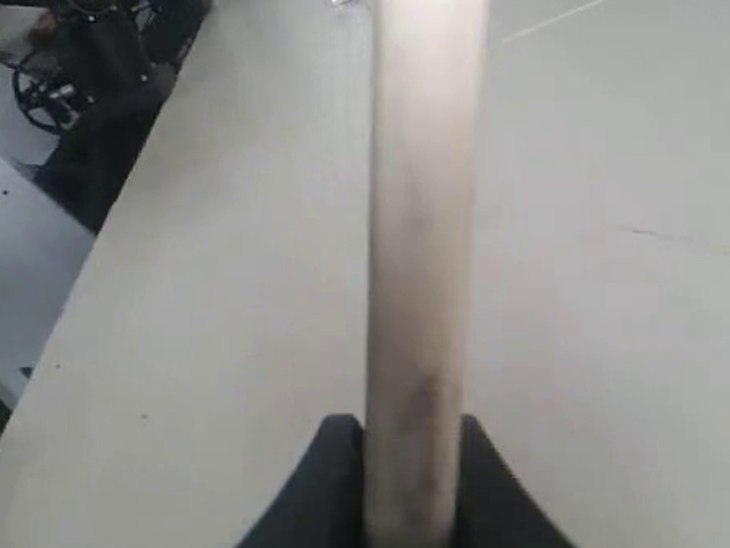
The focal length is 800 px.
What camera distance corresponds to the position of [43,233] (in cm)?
123.2

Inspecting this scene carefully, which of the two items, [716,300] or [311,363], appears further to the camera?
[311,363]

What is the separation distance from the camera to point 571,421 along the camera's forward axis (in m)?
0.292

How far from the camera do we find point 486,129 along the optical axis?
54.0 cm

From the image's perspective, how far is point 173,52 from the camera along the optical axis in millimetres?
1335

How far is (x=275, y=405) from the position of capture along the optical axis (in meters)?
0.373

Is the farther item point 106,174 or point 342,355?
point 106,174

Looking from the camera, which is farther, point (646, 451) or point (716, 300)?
point (716, 300)

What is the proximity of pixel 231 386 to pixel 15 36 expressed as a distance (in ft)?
4.253

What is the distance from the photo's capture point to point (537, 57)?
2.005 feet

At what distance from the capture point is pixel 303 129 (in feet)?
2.277

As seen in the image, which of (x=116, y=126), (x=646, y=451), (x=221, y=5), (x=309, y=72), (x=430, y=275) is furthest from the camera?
(x=221, y=5)

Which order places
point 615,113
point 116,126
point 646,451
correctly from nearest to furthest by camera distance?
point 646,451 < point 615,113 < point 116,126

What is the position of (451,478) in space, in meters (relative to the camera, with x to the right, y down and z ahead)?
(0.010, 0.023, 0.089)

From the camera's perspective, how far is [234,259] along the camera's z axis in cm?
52.6

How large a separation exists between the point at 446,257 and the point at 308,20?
1.033 metres

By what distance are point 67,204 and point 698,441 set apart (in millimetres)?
1118

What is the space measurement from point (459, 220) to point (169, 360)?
391mm

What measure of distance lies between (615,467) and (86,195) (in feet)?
3.524

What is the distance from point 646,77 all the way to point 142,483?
38.2 centimetres

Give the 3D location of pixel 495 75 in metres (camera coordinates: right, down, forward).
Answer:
(0.101, -0.154, 0.617)

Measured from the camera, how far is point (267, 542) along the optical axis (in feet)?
0.274

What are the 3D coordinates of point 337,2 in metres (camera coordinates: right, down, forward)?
(-0.037, -0.365, 1.073)
